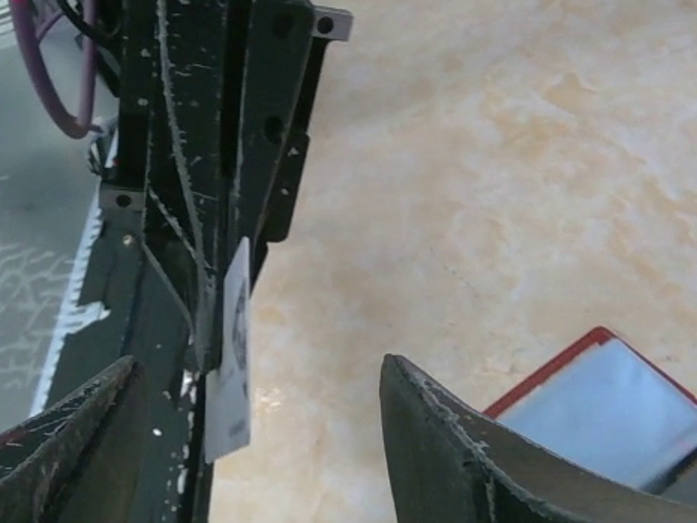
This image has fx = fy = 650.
What's the 3D distance the point at (606, 27) to the point at (42, 204)?
0.487 m.
How far does the point at (132, 60) lie from the point of view of this shot?
0.214 m.
Camera distance of the point at (606, 27)?
0.499 m.
Can you tell me which is farther away, the point at (654, 310) or the point at (42, 204)?
The point at (42, 204).
How far would I have to move to get from the point at (651, 420) to the point at (547, 333) in a straight line?
0.070 m.
Which of these two is further from the camera: the point at (547, 333), the point at (651, 420)?
The point at (547, 333).
Length of the straight line joining the point at (132, 60) and the point at (448, 361)?
0.239 m.
